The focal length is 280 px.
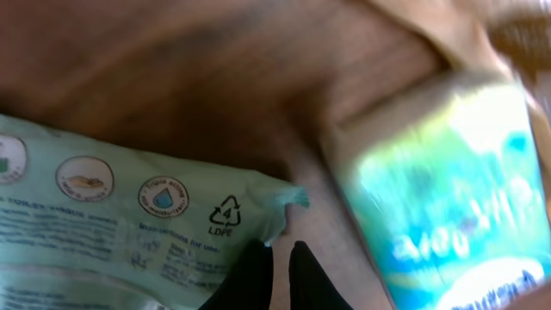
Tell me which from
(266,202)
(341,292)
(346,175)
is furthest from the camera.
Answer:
(341,292)

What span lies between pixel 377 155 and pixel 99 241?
8.9 centimetres

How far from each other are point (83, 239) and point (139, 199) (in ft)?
0.076

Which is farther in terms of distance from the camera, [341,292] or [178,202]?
[341,292]

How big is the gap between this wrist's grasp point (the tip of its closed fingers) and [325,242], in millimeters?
24

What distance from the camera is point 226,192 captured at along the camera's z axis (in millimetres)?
89

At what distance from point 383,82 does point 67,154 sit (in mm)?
101

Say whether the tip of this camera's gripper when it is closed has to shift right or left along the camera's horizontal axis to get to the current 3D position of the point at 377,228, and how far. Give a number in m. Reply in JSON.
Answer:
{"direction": "right", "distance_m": 0.028}

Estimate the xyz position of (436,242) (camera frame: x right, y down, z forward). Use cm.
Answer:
(4.4, 2.4, 7.7)

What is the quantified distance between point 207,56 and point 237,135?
2.6cm

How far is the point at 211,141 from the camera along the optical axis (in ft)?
0.306

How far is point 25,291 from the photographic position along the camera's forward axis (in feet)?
0.291

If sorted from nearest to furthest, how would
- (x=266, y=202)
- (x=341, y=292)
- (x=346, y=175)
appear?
1. (x=346, y=175)
2. (x=266, y=202)
3. (x=341, y=292)

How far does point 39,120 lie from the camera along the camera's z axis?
87 mm

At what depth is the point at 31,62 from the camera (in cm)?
8.2

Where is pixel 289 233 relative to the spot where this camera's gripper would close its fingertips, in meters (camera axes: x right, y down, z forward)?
(0.006, -0.004, 0.011)

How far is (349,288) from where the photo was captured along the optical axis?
0.117 metres

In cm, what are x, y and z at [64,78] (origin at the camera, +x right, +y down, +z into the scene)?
(-6.4, -2.3, 8.4)

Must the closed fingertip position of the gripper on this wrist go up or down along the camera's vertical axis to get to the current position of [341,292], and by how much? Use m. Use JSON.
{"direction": "down", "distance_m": 0.024}

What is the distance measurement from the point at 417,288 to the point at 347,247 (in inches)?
1.22

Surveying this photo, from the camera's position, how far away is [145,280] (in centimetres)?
9.6

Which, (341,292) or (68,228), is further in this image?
(341,292)

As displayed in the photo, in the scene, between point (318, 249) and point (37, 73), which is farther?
point (318, 249)

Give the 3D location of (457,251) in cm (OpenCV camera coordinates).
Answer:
(5.1, 2.7, 7.8)

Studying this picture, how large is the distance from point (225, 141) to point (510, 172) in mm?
81

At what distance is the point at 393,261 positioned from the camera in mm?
79

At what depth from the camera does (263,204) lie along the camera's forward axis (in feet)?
0.307
